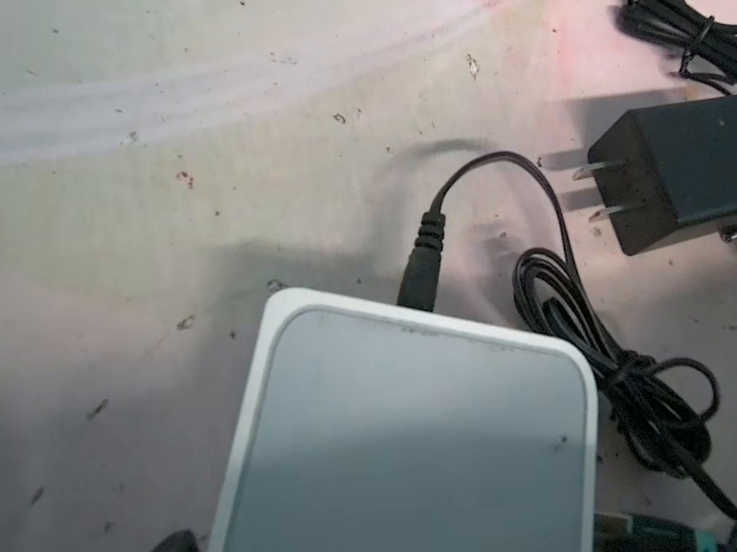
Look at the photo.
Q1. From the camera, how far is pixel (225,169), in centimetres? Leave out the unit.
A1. 14.2

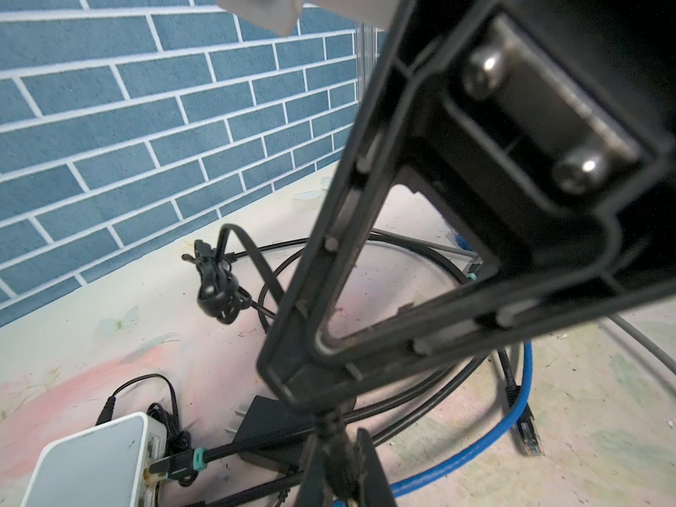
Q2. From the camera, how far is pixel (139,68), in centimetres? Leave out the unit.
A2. 38.9

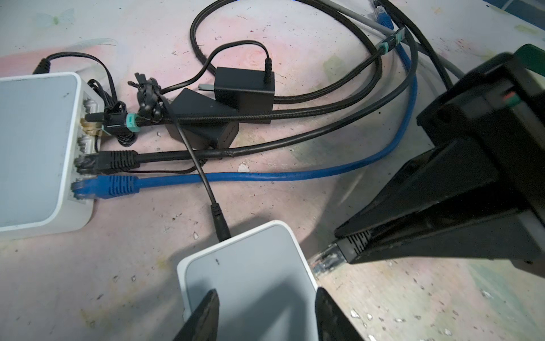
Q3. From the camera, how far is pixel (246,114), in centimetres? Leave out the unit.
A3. 14.8

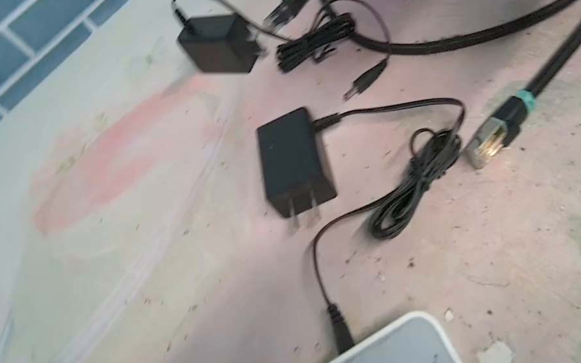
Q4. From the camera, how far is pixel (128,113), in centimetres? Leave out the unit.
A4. 38.3

